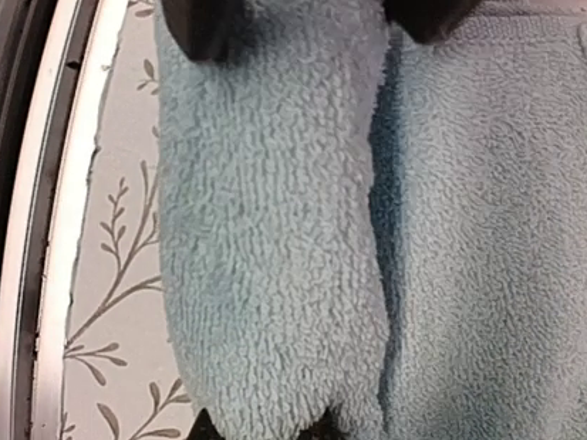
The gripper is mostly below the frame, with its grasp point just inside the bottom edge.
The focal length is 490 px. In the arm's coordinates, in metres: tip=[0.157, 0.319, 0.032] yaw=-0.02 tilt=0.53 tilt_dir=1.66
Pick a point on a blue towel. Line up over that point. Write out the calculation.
Blue towel: pixel (461, 303)
Where the gripper would land: (271, 385)
Offset right in the picture ≈ 0.048 m
Offset up in the picture ≈ 0.022 m
Picture right, in the arm's axes = (cos(yaw), sin(yaw)) = (cos(-0.02), sin(-0.02)) = (1.000, -0.020)
Picture up, in the arm's axes = (-sin(yaw), cos(yaw)) = (0.020, 1.000)
Move = offset right * picture right + offset up * picture up = 0.048 * (1.000, -0.020) + 0.022 * (0.020, 1.000) = (0.048, 0.021) m
Goal = tip + move = (0.157, 0.319) + (0.048, 0.021) = (0.205, 0.340) m
Length of the move = sqrt(0.048^2 + 0.021^2) = 0.052 m
Lined up before moving (within 0.02 m)? 0.052 >= 0.02, so no
